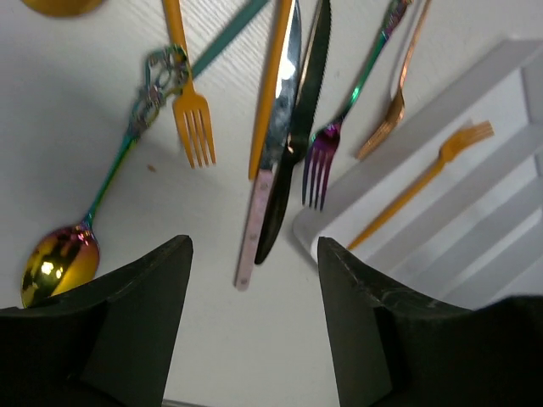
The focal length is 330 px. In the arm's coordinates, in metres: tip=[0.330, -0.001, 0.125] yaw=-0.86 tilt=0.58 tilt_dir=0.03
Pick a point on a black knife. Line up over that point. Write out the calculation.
Black knife: pixel (297, 144)
Where the gripper would land: (201, 167)
Offset right in the picture ≈ 0.075 m
Offset up in the picture ≈ 0.011 m
Picture right, in the arm's axes = (cos(yaw), sin(yaw)) = (cos(-0.86), sin(-0.86)) = (0.652, -0.758)
Picture up, in the arm's axes = (-sin(yaw), cos(yaw)) = (0.758, 0.652)
Move = offset right × picture right + offset up × picture up = 0.075 × (0.652, -0.758) + 0.011 × (0.758, 0.652) = (0.057, -0.050) m
Goal = tip + move = (0.330, -0.001) + (0.057, -0.050) = (0.387, -0.051) m
Length of the move = √(0.057² + (-0.050)²) = 0.076 m
Lined up before the move (within 0.02 m)? 0.076 ≥ 0.02, so no
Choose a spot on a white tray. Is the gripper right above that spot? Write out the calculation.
White tray: pixel (462, 243)
Where the gripper would land: (201, 167)
Offset right in the picture ≈ 0.292 m
Offset up in the picture ≈ -0.126 m
Picture right, in the arm's axes = (cos(yaw), sin(yaw)) = (cos(-0.86), sin(-0.86)) = (0.652, -0.758)
Picture up, in the arm's axes = (-sin(yaw), cos(yaw)) = (0.758, 0.652)
Move = offset right × picture right + offset up × picture up = 0.292 × (0.652, -0.758) + (-0.126) × (0.758, 0.652) = (0.095, -0.303) m
Goal = tip + move = (0.330, -0.001) + (0.095, -0.303) = (0.425, -0.304) m
Length of the move = √(0.095² + (-0.303)²) = 0.318 m
Lined up (within 0.02 m)? 0.318 ≥ 0.02, so no
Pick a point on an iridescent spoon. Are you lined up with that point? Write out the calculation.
Iridescent spoon: pixel (63, 262)
Where the gripper would land: (201, 167)
Offset right in the picture ≈ -0.101 m
Offset up in the picture ≈ -0.049 m
Picture right, in the arm's axes = (cos(yaw), sin(yaw)) = (cos(-0.86), sin(-0.86)) = (0.652, -0.758)
Picture up, in the arm's axes = (-sin(yaw), cos(yaw)) = (0.758, 0.652)
Move = offset right × picture right + offset up × picture up = -0.101 × (0.652, -0.758) + (-0.049) × (0.758, 0.652) = (-0.103, 0.045) m
Goal = tip + move = (0.330, -0.001) + (-0.103, 0.045) = (0.227, 0.044) m
Length of the move = √((-0.103)² + 0.045²) = 0.112 m
Lined up (within 0.02 m)? 0.112 ≥ 0.02, so no
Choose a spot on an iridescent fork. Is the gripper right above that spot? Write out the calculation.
Iridescent fork: pixel (321, 153)
Where the gripper would land: (201, 167)
Offset right in the picture ≈ 0.096 m
Offset up in the picture ≈ 0.002 m
Picture right, in the arm's axes = (cos(yaw), sin(yaw)) = (cos(-0.86), sin(-0.86)) = (0.652, -0.758)
Picture up, in the arm's axes = (-sin(yaw), cos(yaw)) = (0.758, 0.652)
Move = offset right × picture right + offset up × picture up = 0.096 × (0.652, -0.758) + 0.002 × (0.758, 0.652) = (0.064, -0.071) m
Goal = tip + move = (0.330, -0.001) + (0.064, -0.071) = (0.394, -0.072) m
Length of the move = √(0.064² + (-0.071)²) = 0.096 m
Lined up (within 0.02 m)? 0.096 ≥ 0.02, so no
